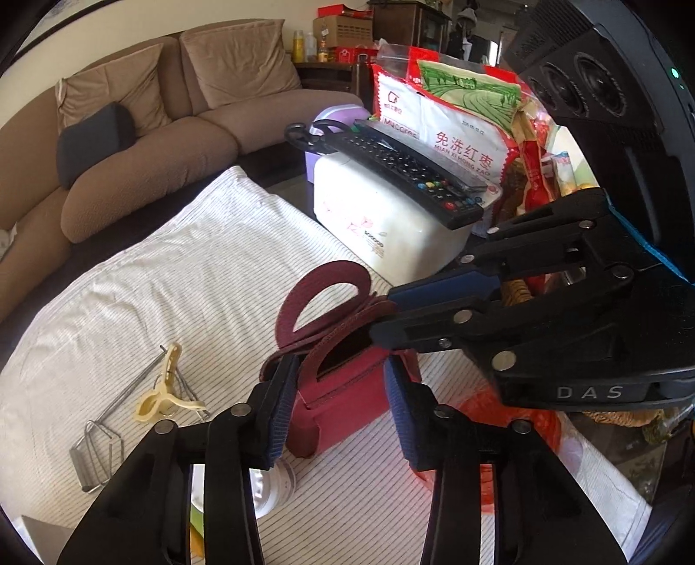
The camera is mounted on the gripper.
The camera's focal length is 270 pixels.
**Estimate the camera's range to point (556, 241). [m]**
I'd say 0.088 m.

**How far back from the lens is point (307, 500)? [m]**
Roughly 0.152 m.

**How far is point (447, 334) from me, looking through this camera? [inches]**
Roughly 3.6 in.

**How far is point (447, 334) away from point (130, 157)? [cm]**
I'd say 99.4 cm.

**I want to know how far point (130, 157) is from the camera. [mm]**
594 mm from the camera.

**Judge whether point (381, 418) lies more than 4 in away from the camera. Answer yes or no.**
yes

